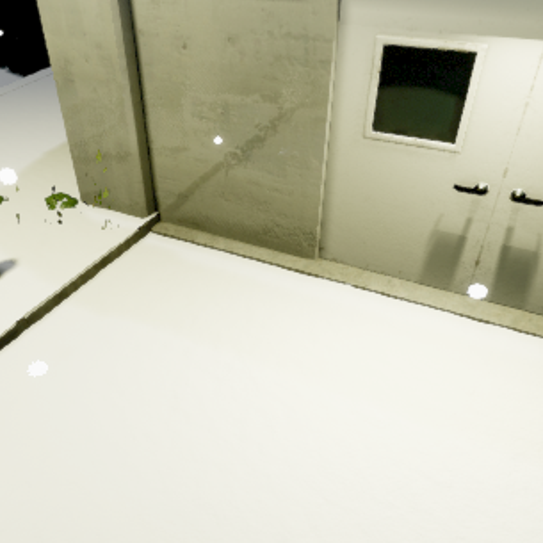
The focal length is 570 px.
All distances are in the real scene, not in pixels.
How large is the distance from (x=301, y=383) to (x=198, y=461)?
114 cm

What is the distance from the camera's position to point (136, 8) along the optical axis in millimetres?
5611

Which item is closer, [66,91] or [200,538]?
[200,538]

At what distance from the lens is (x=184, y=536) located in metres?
3.41

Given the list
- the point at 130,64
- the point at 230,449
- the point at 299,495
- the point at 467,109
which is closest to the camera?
the point at 299,495

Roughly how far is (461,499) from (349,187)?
118 inches

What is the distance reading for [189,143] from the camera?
19.9 feet

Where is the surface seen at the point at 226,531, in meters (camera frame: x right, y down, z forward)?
(-0.29, 1.68, 3.46)

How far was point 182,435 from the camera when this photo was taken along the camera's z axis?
13.5 feet

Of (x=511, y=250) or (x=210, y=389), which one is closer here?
(x=210, y=389)

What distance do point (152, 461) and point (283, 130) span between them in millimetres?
3237

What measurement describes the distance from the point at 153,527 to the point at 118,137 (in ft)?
13.7

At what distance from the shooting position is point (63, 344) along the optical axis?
4.97m

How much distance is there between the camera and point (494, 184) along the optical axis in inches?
199

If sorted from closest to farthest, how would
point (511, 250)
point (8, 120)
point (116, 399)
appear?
point (116, 399) < point (511, 250) < point (8, 120)

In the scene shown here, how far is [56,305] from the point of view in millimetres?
5437

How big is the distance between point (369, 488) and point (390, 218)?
2681 mm

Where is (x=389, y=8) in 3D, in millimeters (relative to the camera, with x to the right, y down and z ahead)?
(839, -1909, 4785)

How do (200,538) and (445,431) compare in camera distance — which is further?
(445,431)

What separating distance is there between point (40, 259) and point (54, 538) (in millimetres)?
3297

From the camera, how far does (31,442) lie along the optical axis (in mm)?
4009

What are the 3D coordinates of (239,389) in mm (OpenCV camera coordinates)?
(-270, 969, 4543)

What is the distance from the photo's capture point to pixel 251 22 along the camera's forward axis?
520cm
